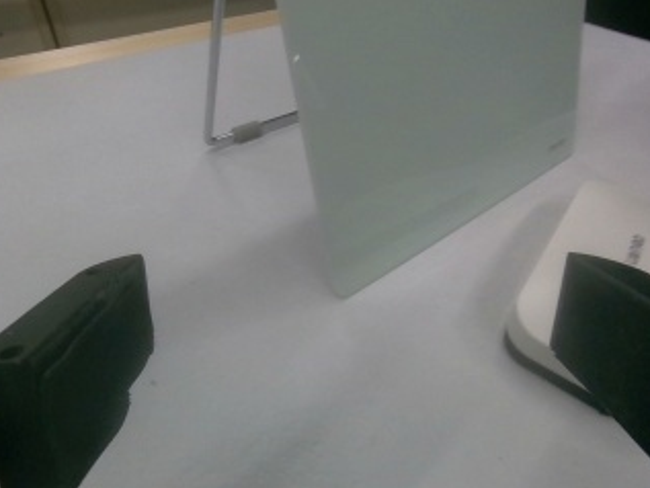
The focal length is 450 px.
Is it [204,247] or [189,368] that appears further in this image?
[204,247]

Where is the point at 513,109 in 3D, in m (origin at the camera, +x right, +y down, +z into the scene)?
(0.106, -0.076, 0.253)

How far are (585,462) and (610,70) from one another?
41.4 cm

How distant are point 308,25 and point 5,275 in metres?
0.18

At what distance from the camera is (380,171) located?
0.20m

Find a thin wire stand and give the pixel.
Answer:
(247, 132)

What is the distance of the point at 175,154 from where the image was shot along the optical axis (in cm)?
28.5

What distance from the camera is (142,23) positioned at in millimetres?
1423

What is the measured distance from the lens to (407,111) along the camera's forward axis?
0.20 m

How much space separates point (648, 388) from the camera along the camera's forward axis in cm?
7.3

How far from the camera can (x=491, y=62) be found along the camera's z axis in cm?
22.9

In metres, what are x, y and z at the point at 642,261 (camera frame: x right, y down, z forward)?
(0.138, 0.008, 0.197)

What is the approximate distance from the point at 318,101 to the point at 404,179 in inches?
2.49

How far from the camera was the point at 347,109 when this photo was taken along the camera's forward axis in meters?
0.18

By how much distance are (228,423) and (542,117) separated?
0.25m

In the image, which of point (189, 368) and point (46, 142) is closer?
point (189, 368)

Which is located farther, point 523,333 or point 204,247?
point 204,247

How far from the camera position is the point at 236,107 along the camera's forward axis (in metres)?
0.35
